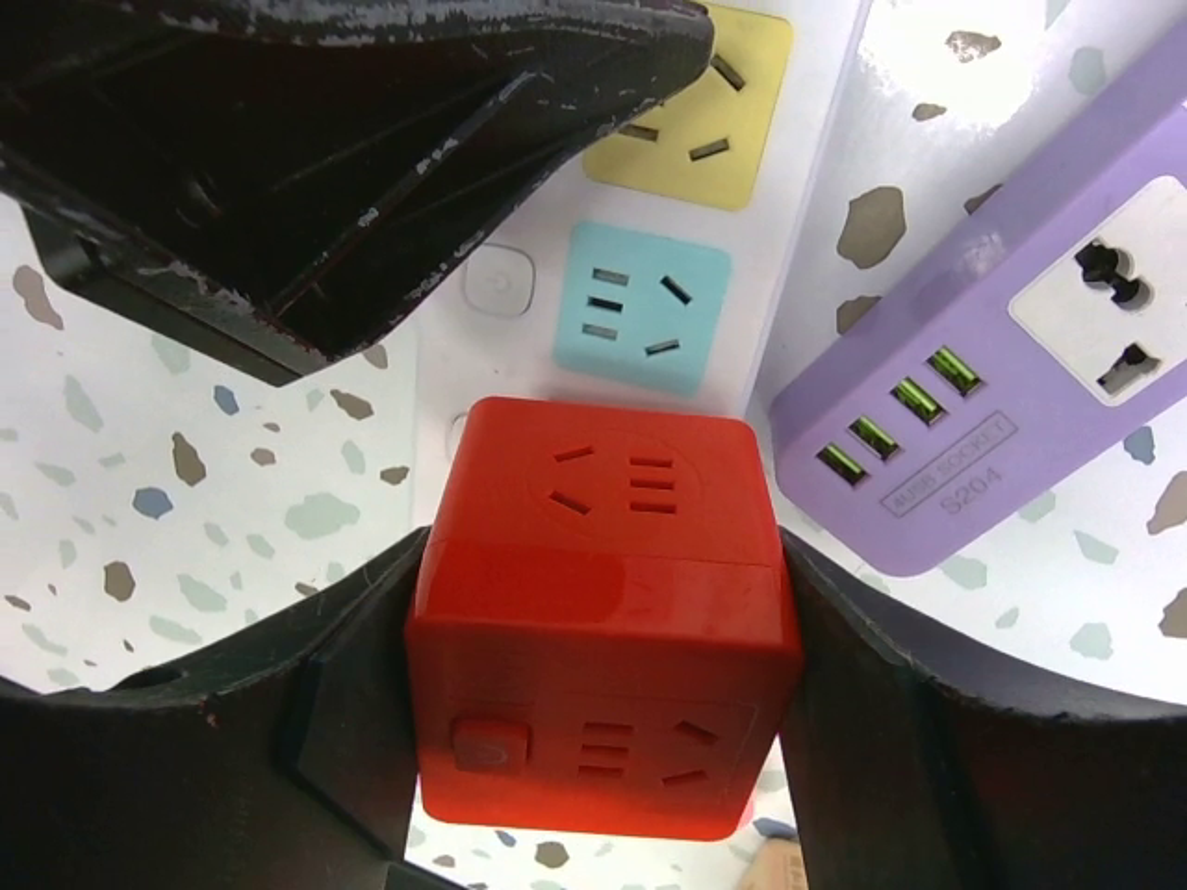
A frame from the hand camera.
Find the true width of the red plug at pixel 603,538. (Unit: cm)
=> 5.7 centimeters
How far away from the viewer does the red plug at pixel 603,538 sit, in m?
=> 0.119 meters
